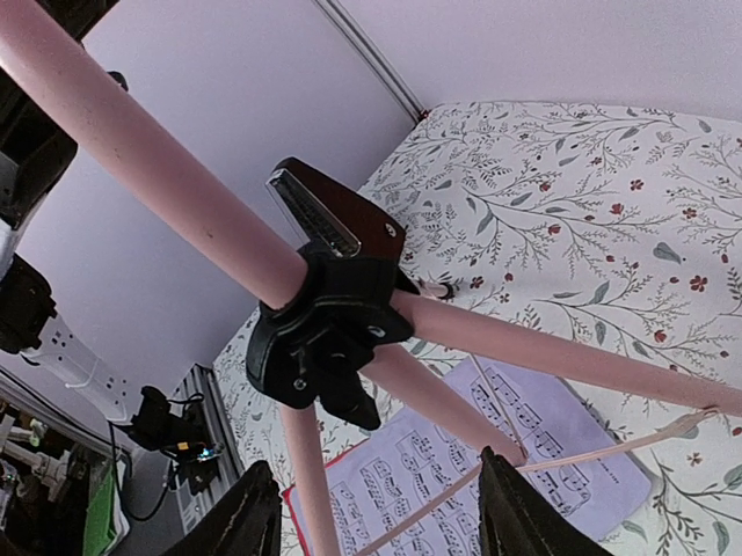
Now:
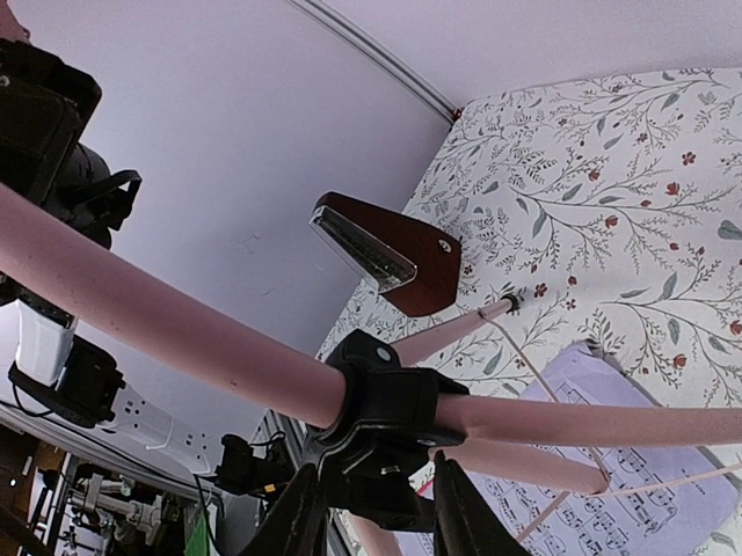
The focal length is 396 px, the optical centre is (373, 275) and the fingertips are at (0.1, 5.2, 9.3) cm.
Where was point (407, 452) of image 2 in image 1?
[355, 342]
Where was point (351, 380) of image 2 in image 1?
[313, 266]
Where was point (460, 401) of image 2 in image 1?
[413, 299]
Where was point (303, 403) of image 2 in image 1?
[266, 273]
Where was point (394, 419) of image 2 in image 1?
[354, 295]
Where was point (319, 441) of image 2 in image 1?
[272, 322]
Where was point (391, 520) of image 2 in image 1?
[332, 403]
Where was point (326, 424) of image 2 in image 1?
[283, 301]
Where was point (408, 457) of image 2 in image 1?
[356, 347]
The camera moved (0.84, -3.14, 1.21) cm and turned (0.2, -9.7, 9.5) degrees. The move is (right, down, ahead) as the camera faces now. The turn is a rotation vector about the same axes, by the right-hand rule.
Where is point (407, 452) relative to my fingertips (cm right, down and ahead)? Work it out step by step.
Match in image 1: (355, 342)
Lens distortion: too large to triangulate
Depth ≈ 10.3 cm
Right of the camera ≈ 1.0 cm
Down from the camera ≈ 4.9 cm
From the fingertips = (right, down, depth) - fingertips = (1.0, 4.9, 10.3) - (0.1, 5.2, 9.3) = (0.9, -0.3, 1.0) cm
Between the fingers? maybe
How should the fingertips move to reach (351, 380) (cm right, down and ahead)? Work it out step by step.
Match in image 1: (313, 266)
Lens distortion: small
Corrected for the turn = (313, 266) rotated by (-0.2, 9.7, -9.5) degrees = (380, 272)
Parallax in y = 272 - 380 = -108 px
Pixels from centre = 272 - 275 = -3 px
Depth = (focal length · move down - pixels from centre · move ahead) / parallax = (396 · (-3.14) - (-3) · 1.21) / (-108) = (-1243.44 - (-3.63)) / (-108) = -1239.81 / (-108) = 11.5 cm
Right of the camera = (x - centre x) · depth / focal length = (351 - 373) · 11.5 / 396 = -0.6 cm
Down from the camera = (y - centre y) · depth / focal length = (380 - 275) · 11.5 / 396 = 3.0 cm
From the fingertips = (right, down, depth) - fingertips = (-0.6, 3.0, 11.5) - (0.1, 5.2, 9.3) = (-0.7, -2.2, 2.2) cm
Between the fingers? no
